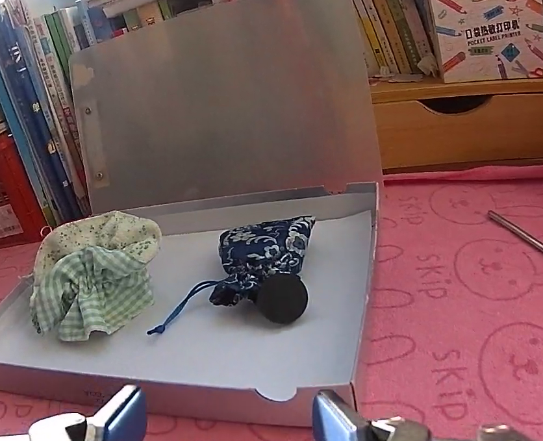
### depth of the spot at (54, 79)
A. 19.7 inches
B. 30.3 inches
A

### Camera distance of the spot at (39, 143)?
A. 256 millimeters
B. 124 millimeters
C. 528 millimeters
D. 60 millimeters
C

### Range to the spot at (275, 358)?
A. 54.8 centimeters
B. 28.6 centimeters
B

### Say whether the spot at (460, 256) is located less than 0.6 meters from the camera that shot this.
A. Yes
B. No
A

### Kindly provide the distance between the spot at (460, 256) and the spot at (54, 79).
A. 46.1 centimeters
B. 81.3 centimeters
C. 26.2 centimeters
A

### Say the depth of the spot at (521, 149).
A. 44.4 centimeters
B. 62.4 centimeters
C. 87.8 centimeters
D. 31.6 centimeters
A

